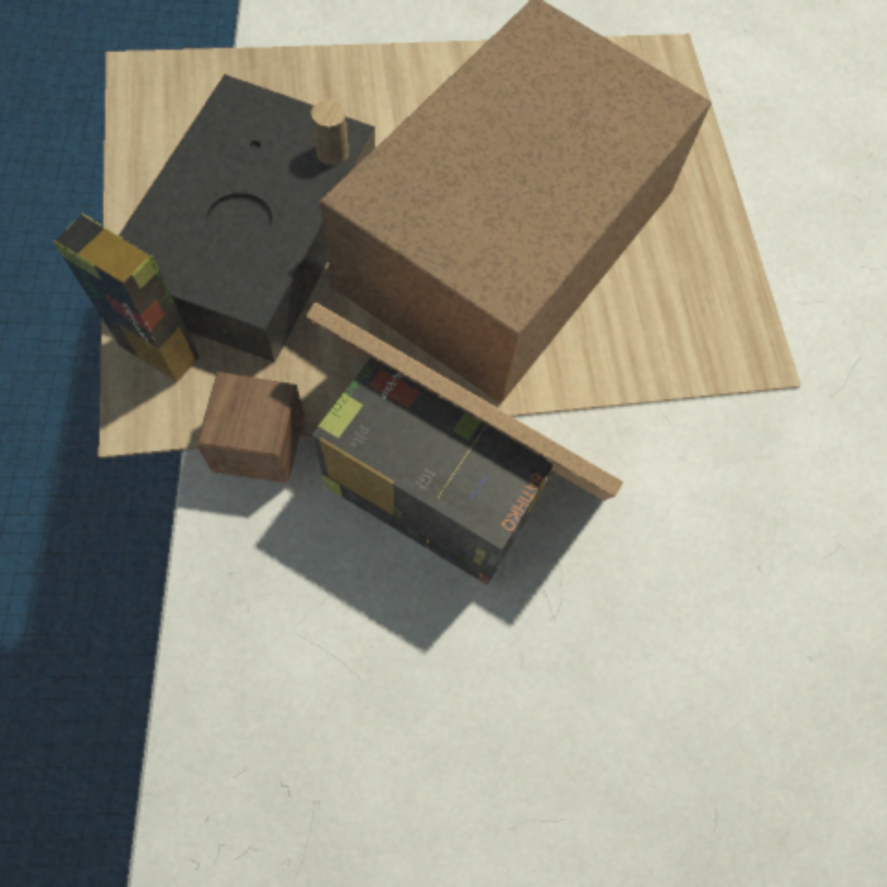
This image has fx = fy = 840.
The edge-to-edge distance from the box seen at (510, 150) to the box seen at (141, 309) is 86 millimetres.
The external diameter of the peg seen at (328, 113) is 18 millimetres.
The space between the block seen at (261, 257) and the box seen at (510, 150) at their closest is 10 millimetres.
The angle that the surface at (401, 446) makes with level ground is 0°.
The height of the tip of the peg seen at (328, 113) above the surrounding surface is 31 millimetres.
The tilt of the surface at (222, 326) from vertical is 0°.
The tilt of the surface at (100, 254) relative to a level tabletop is 1°.
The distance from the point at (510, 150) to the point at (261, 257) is 148 millimetres.
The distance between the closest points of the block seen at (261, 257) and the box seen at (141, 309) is 4 millimetres.
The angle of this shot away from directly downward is 22°.
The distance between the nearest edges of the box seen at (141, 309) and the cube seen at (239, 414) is 32 millimetres.
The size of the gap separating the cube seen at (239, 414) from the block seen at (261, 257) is 30 millimetres.
